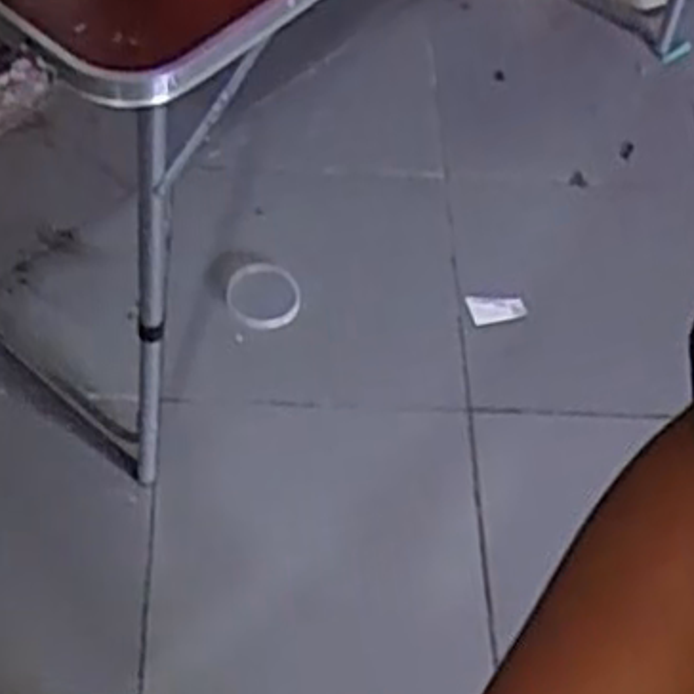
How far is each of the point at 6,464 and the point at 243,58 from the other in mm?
688

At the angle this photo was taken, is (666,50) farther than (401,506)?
Yes

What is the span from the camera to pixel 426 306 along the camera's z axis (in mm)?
1734

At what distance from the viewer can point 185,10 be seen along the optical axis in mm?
1030

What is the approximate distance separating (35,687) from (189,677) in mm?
171

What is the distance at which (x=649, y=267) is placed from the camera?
1.871 metres

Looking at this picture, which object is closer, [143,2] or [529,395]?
[143,2]

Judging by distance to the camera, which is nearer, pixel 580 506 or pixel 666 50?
pixel 580 506

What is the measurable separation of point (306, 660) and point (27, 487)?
1.278 ft

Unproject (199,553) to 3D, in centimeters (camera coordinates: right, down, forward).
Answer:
(-17.3, 24.2, 147.6)

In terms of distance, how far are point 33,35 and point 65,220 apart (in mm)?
845

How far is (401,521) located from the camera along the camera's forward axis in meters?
1.544

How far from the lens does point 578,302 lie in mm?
1781

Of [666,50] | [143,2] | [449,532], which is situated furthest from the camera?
[666,50]

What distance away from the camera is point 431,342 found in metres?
1.699

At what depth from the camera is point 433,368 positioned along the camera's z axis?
167.3cm

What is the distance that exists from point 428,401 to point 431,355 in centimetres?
7.3

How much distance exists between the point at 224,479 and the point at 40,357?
0.975 feet

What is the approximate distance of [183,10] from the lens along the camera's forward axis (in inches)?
40.57

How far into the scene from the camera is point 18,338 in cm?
162.2

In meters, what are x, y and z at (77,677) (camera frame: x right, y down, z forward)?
(-0.299, 0.366, 1.388)

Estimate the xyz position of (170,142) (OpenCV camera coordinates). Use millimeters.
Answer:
(-151, -175, 1070)

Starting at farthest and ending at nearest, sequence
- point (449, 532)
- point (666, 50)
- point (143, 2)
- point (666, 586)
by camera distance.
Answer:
point (666, 50) > point (449, 532) > point (143, 2) > point (666, 586)
